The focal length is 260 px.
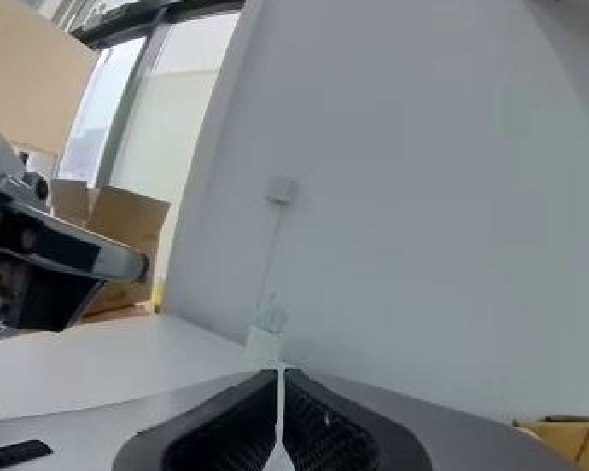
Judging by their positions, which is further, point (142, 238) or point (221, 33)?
point (221, 33)

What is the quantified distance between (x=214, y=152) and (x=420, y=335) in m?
0.92

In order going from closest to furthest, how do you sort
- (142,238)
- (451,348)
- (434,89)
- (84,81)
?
(451,348) < (434,89) < (142,238) < (84,81)

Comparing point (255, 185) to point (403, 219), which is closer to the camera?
point (403, 219)

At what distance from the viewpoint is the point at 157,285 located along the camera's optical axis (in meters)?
1.06

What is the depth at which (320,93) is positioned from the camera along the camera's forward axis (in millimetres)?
841

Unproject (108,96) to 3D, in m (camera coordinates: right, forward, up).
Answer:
(-1.381, 1.547, 1.072)

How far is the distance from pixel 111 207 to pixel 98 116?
1.45m

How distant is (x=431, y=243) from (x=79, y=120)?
8.241 ft

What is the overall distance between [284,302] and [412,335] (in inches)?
16.14

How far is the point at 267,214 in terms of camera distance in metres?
0.85

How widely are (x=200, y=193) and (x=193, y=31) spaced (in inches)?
55.47

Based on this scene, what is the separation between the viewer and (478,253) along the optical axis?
0.69 meters

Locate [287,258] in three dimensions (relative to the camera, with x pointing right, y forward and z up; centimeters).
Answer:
(-2.1, 82.3, -7.4)

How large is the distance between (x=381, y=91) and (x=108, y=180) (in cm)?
164.7

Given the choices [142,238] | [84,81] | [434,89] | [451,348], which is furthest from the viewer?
[84,81]

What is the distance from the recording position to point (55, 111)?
3.397ft

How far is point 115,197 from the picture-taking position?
719mm

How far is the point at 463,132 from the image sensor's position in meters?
0.72

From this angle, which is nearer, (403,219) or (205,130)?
(403,219)

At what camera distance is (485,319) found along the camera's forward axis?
668 millimetres

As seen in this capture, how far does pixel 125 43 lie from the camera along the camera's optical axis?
159.1 centimetres

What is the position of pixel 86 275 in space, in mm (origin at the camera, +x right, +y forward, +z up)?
(-126, 128, -23)
